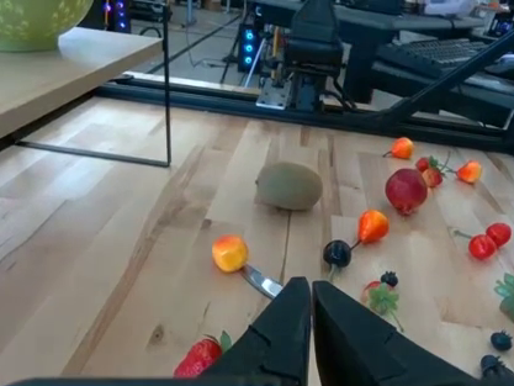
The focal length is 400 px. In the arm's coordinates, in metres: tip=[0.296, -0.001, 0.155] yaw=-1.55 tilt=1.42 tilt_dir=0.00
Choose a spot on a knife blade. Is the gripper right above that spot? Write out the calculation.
Knife blade: at (266, 285)
Spot straight below the gripper: below the image
Error right in the image ≈ 0.000 m
Error up in the image ≈ 0.179 m
Image right, in the arm's axes = (cos(yaw), sin(yaw)) = (cos(-1.55), sin(-1.55)) = (0.021, -1.000)
Image up, in the arm's axes = (-sin(yaw), cos(yaw)) = (1.000, 0.021)
Move = error right × image right + error up × image up = 0.000 × (0.021, -1.000) + 0.179 × (1.000, 0.021) = (0.179, 0.004) m
Goal = tip + move = (0.296, -0.001) + (0.179, 0.004) = (0.475, 0.003) m
Length of the move = √(0.179² + 0.004²) = 0.179 m
Lined up (within 0.02 m)? 0.179 ≥ 0.02, so no
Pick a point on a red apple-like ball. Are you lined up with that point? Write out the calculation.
Red apple-like ball: at (407, 186)
Spot straight below the gripper: below the image
Error right in the image ≈ 0.151 m
Error up in the image ≈ 0.327 m
Image right, in the arm's axes = (cos(yaw), sin(yaw)) = (cos(-1.55), sin(-1.55)) = (0.021, -1.000)
Image up, in the arm's axes = (-sin(yaw), cos(yaw)) = (1.000, 0.021)
Move = error right × image right + error up × image up = 0.151 × (0.021, -1.000) + 0.327 × (1.000, 0.021) = (0.330, -0.144) m
Goal = tip + move = (0.296, -0.001) + (0.330, -0.144) = (0.626, -0.145) m
Length of the move = √(0.330² + (-0.144)²) = 0.360 m
Lined up (within 0.02 m)? 0.360 ≥ 0.02, so no
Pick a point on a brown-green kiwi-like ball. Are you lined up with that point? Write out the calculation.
Brown-green kiwi-like ball: at (289, 183)
Spot straight below the gripper: below the image
Error right in the image ≈ 0.016 m
Error up in the image ≈ 0.303 m
Image right, in the arm's axes = (cos(yaw), sin(yaw)) = (cos(-1.55), sin(-1.55)) = (0.021, -1.000)
Image up, in the arm's axes = (-sin(yaw), cos(yaw)) = (1.000, 0.021)
Move = error right × image right + error up × image up = 0.016 × (0.021, -1.000) + 0.303 × (1.000, 0.021) = (0.303, -0.010) m
Goal = tip + move = (0.296, -0.001) + (0.303, -0.010) = (0.599, -0.011) m
Length of the move = √(0.303² + (-0.010)²) = 0.303 m
Lined up (within 0.02 m)? 0.303 ≥ 0.02, so no
